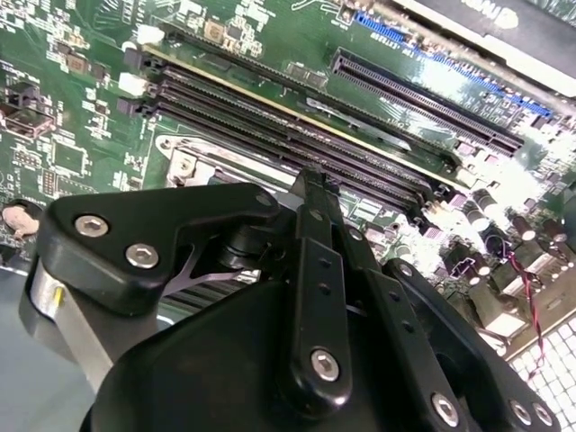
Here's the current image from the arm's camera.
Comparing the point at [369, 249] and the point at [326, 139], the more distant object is the point at [326, 139].
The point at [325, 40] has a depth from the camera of 14 cm.
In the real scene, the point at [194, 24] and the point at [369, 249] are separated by 11 cm, point to point.
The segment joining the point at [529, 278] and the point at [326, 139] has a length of 13 cm.
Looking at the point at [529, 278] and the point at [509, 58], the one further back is the point at [529, 278].
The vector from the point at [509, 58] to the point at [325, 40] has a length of 8 cm.
